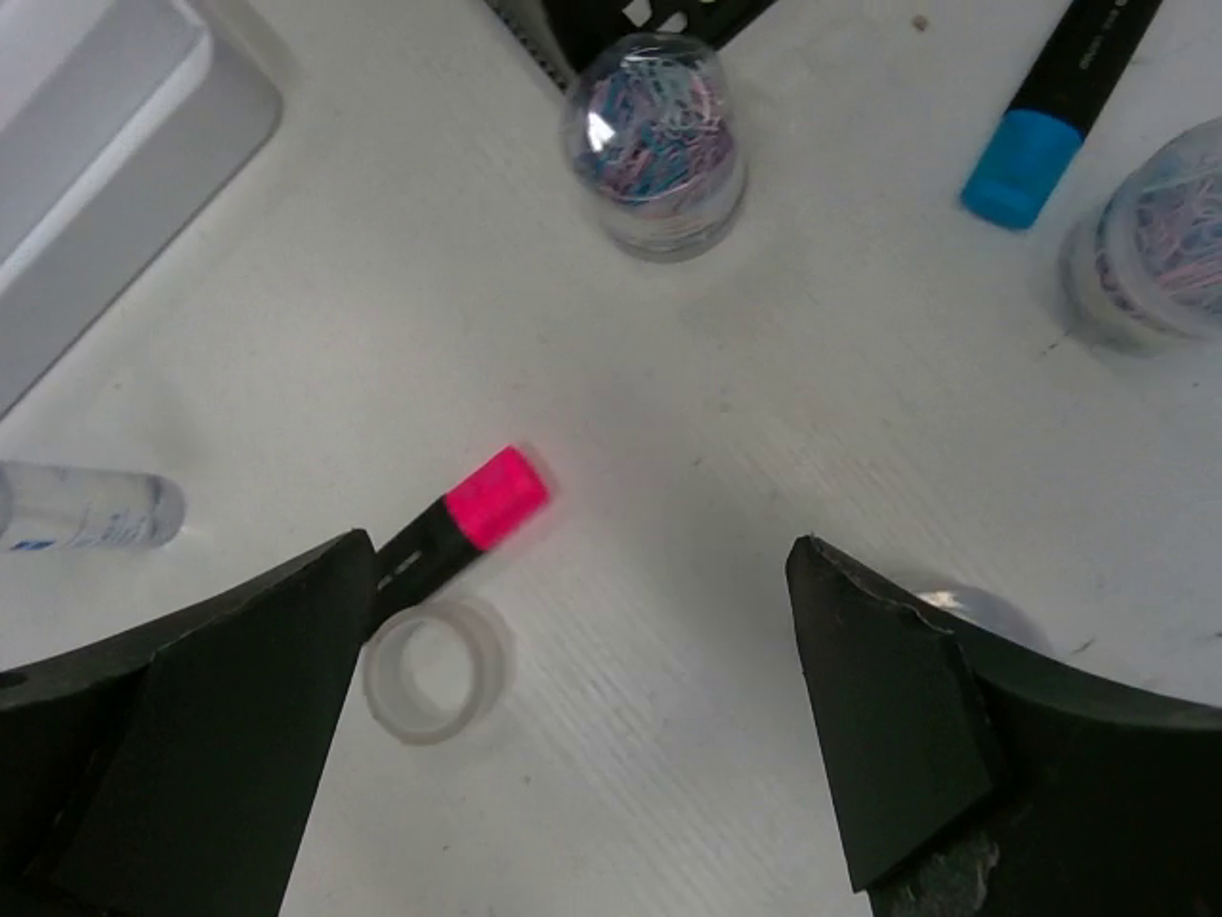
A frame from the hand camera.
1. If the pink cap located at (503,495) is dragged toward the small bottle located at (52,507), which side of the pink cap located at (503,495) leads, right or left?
left
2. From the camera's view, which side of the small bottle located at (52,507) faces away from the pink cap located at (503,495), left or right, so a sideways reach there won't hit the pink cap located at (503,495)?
left
